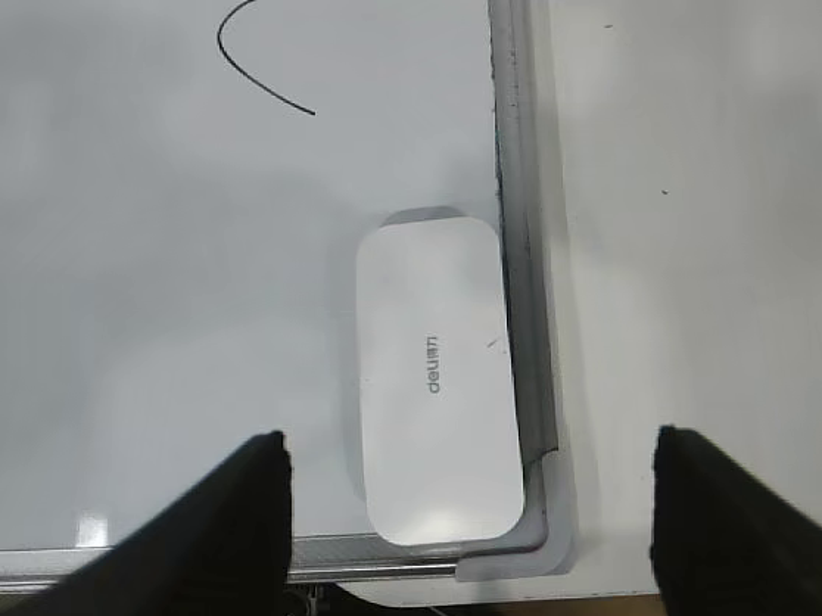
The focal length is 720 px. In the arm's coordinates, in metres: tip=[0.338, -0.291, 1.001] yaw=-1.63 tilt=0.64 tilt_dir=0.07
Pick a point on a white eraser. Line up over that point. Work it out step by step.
White eraser: pixel (444, 472)
Spot straight below the gripper: (499, 477)
Error right in the picture ≈ -0.021 m
Error up in the picture ≈ 0.002 m
Picture right, in the arm's axes = (cos(yaw), sin(yaw)) = (cos(-1.63), sin(-1.63)) = (-0.059, -0.998)
Picture up, in the arm's axes = (-sin(yaw), cos(yaw)) = (0.998, -0.059)
Move = error right * picture right + error up * picture up = -0.021 * (-0.059, -0.998) + 0.002 * (0.998, -0.059) = (0.003, 0.021) m
New position = tip + move = (0.338, -0.291) + (0.003, 0.021) = (0.341, -0.270) m
Length of the move = sqrt(0.003^2 + 0.021^2) = 0.021 m
Lined up to begin with (within 0.02 m)? 0.021 >= 0.02, so no
